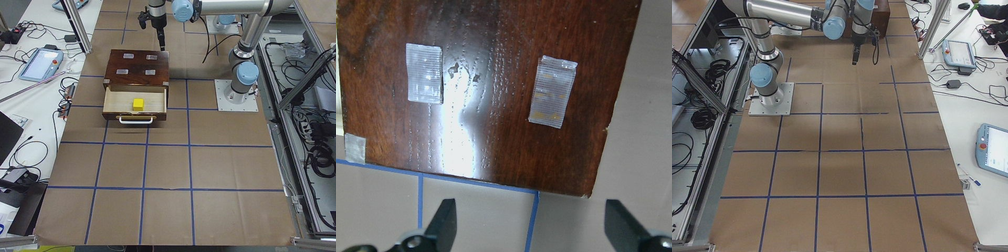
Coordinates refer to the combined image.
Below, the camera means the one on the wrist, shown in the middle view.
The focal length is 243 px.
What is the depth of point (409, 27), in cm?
20.9
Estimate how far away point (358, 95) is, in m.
0.231
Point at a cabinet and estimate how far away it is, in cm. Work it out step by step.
Pixel: (494, 79)
Opposite edges: (342, 98), (616, 98)
Apparent span = 616 - 342 = 274 px
True span ≈ 25.5 cm
Depth = focal length × true span / apparent span = 243 × 25.5 / 274 = 22.6 cm
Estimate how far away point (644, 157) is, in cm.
43.4
